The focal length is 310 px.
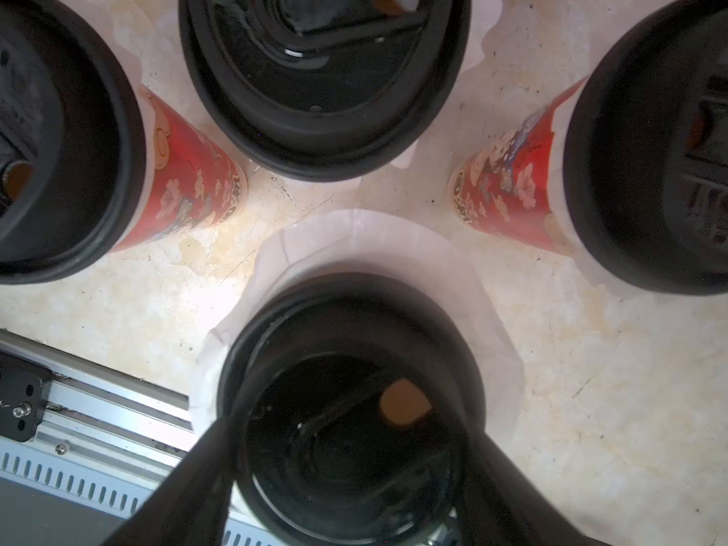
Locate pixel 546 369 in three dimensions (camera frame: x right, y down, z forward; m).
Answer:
(0.173, 0.086, 0.311)

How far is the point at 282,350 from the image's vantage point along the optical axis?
83 mm

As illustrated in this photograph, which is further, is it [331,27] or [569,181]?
[569,181]

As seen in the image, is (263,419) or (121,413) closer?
(263,419)

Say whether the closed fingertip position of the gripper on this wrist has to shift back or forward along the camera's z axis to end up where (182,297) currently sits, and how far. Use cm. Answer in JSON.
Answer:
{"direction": "forward", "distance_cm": 17.4}

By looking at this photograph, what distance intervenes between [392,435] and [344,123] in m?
0.09

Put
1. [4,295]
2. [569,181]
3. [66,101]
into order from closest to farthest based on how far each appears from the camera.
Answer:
[66,101] < [569,181] < [4,295]

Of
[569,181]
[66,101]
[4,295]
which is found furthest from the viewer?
[4,295]

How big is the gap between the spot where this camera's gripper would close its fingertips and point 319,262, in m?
0.05

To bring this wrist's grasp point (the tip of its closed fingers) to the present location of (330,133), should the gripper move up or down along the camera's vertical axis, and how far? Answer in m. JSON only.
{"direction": "up", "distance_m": 0.087}

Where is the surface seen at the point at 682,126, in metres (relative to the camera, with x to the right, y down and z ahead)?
(0.083, -0.036, 0.087)

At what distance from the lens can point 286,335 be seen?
0.09 m

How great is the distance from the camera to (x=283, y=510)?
3.41 inches

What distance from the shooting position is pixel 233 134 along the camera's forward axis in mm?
93

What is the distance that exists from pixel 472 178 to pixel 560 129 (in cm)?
10.2

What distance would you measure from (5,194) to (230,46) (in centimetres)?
8.1

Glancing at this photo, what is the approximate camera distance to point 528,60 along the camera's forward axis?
26.6cm

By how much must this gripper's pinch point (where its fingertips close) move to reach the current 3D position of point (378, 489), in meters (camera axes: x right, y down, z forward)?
(0.011, 0.009, -0.006)

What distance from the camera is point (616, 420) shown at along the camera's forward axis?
325 mm

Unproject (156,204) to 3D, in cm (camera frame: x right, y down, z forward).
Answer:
(-8.8, -2.7, 12.1)

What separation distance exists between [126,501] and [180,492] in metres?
0.34

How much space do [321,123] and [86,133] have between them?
0.232 ft

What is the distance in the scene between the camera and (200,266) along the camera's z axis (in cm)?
26.7

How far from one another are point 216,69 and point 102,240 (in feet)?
0.22

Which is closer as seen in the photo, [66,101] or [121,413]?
[66,101]

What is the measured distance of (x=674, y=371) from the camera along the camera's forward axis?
1.056 feet

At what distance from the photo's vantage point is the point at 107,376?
0.900 feet
